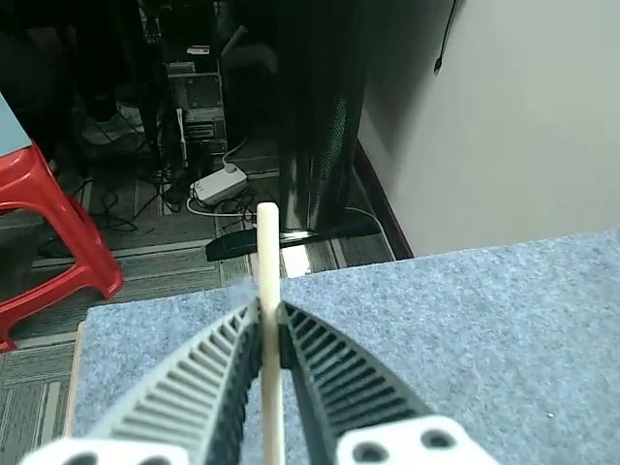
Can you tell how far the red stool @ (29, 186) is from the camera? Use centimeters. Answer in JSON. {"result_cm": 76}
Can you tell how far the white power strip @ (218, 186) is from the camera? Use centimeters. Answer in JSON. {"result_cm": 129}
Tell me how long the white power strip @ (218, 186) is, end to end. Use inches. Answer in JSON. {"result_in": 6}
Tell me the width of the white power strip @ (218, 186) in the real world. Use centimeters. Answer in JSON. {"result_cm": 9}
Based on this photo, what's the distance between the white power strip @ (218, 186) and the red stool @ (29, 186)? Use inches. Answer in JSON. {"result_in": 23}
